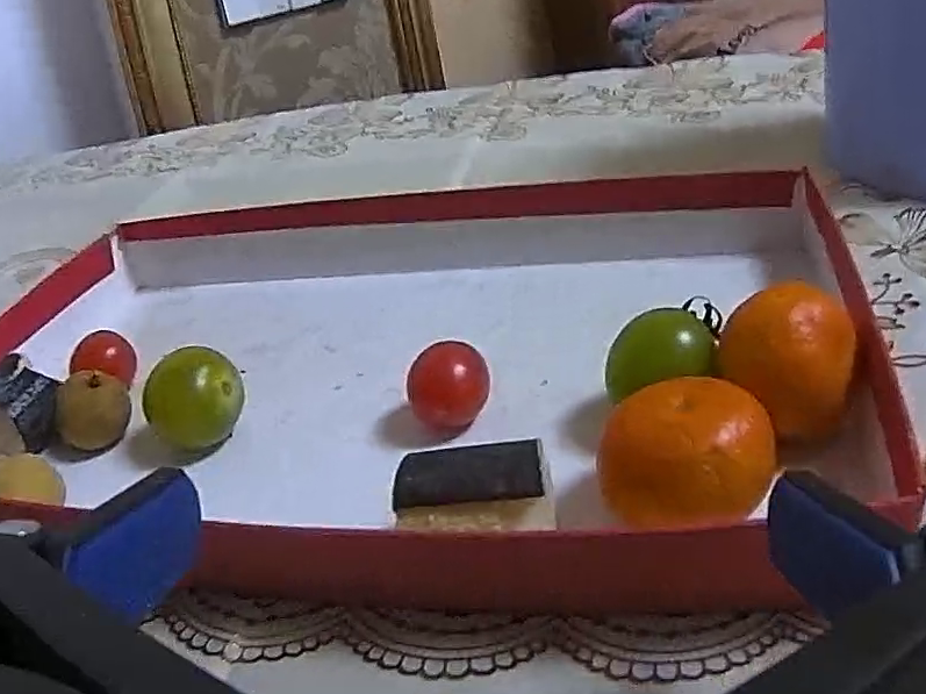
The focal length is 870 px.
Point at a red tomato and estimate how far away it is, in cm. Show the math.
Pixel: (446, 386)
Endpoints: (406, 385), (489, 385)
Span in the image = 489 - 406 = 83 px
Actual span: about 2.5 cm
Depth = focal length * actual span / span in the image = 870 * 2.5 / 83 = 26.2 cm
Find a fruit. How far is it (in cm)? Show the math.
Pixel: (684, 453)
Endpoints: (598, 455), (775, 446)
Span in the image = sqrt((775 - 598)^2 + (455 - 446)^2) = 177 px
Actual span: about 4.3 cm
Depth = focal length * actual span / span in the image = 870 * 4.3 / 177 = 21.1 cm
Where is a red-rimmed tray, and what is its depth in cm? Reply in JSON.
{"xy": [323, 301], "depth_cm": 35.7}
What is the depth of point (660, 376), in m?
0.233
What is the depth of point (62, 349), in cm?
34.5
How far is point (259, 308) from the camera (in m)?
0.361
